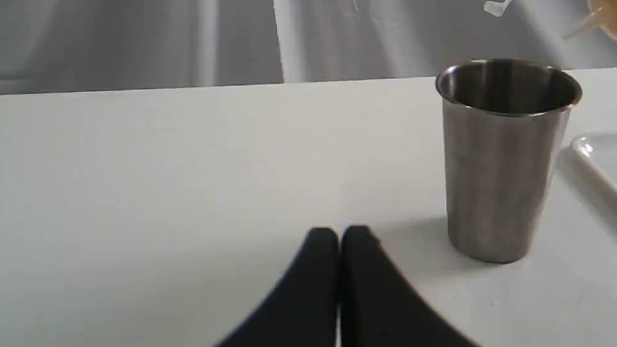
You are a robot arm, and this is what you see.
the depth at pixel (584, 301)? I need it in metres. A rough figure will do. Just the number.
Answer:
0.35
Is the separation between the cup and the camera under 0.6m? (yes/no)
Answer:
Yes.
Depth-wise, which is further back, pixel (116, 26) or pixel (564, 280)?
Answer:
pixel (116, 26)
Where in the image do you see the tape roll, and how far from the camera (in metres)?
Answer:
No tape roll in this image.
